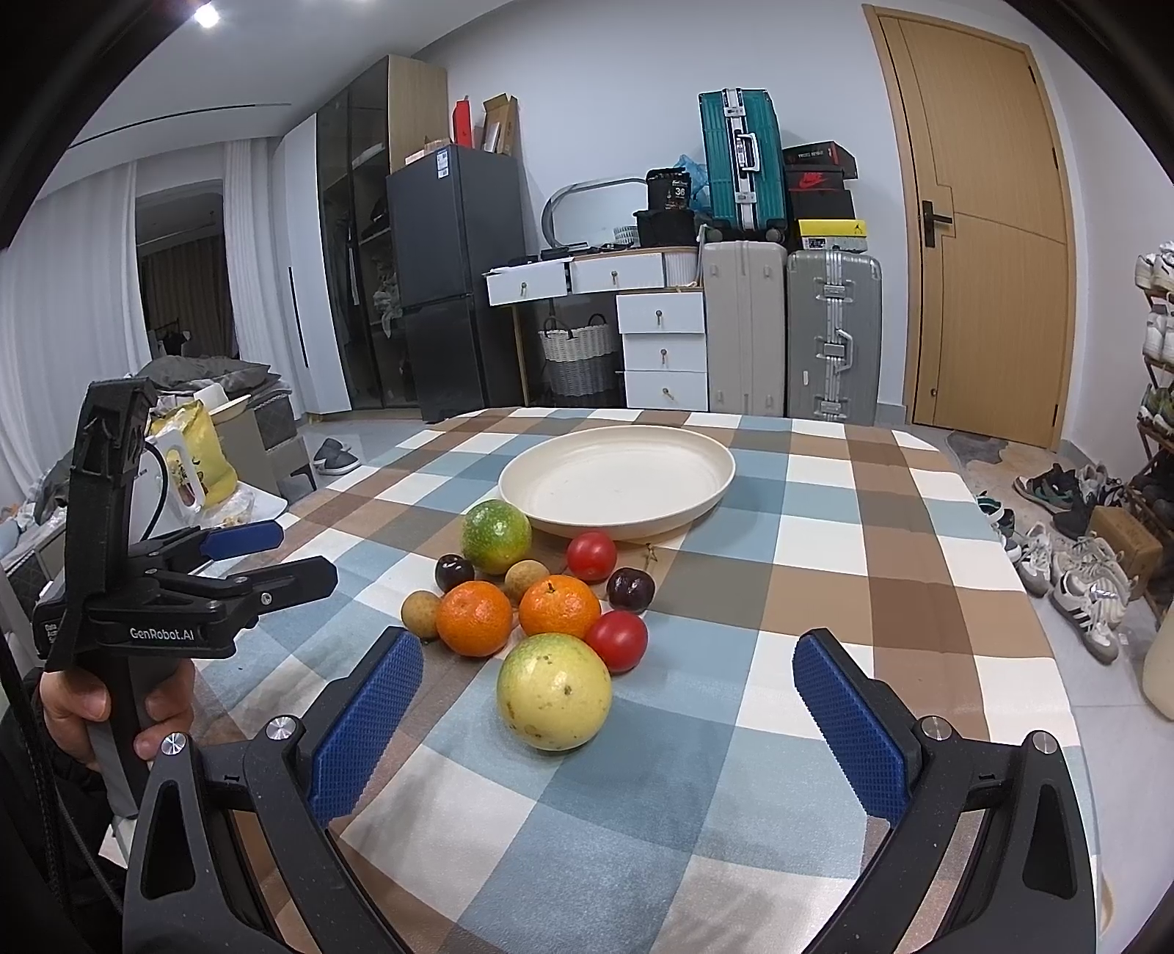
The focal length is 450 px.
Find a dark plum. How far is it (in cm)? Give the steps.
Position in the image: (629, 589)
Edges: (606, 585), (654, 594)
Apparent size = √((654 - 606)² + (594 - 585)²) = 49 px
True size ≈ 2.7 cm
Distance = focal length × true size / apparent size = 450 × 2.7 / 49 = 24.8 cm
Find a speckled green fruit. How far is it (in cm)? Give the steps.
Position in the image: (496, 536)
Edges: (467, 558), (522, 512)
Apparent size = √((522 - 467)² + (558 - 512)²) = 72 px
True size ≈ 4.6 cm
Distance = focal length × true size / apparent size = 450 × 4.6 / 72 = 28.8 cm
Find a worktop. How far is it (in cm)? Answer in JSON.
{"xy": [866, 558], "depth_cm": 26.8}
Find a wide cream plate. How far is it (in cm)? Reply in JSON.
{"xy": [705, 459], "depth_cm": 40.2}
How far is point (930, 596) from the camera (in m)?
0.224
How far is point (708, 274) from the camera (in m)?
1.426
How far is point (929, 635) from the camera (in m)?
0.198
